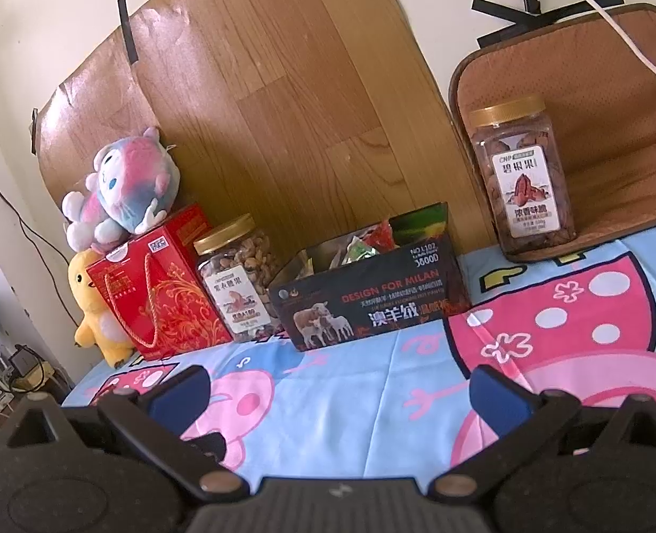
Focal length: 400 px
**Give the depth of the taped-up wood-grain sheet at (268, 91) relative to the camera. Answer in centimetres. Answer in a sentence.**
The taped-up wood-grain sheet at (268, 91) lies at roughly 51.0 centimetres from the camera.

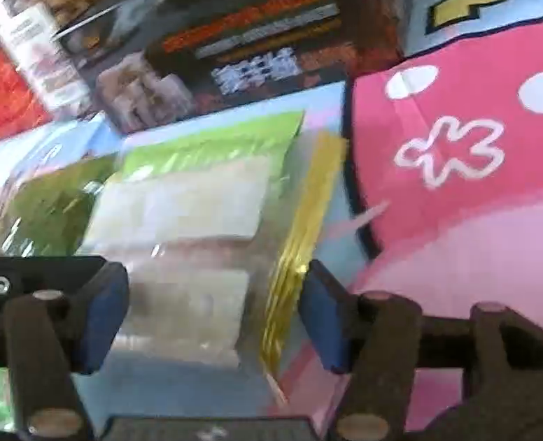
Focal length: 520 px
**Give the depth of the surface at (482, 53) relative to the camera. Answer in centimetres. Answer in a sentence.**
The surface at (482, 53) lies at roughly 21.4 centimetres from the camera.

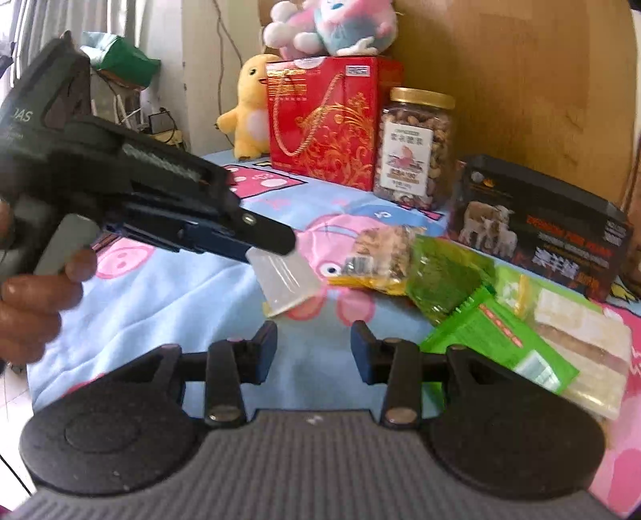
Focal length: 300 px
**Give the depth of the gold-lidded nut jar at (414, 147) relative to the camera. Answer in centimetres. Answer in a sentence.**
The gold-lidded nut jar at (414, 147) lies at roughly 33.1 centimetres from the camera.

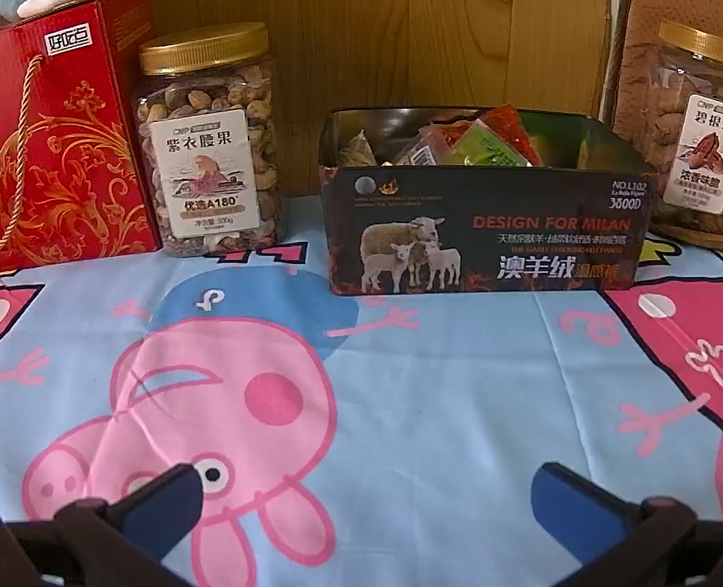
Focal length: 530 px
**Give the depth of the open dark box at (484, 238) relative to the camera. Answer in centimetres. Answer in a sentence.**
The open dark box at (484, 238) lies at roughly 29.3 centimetres from the camera.

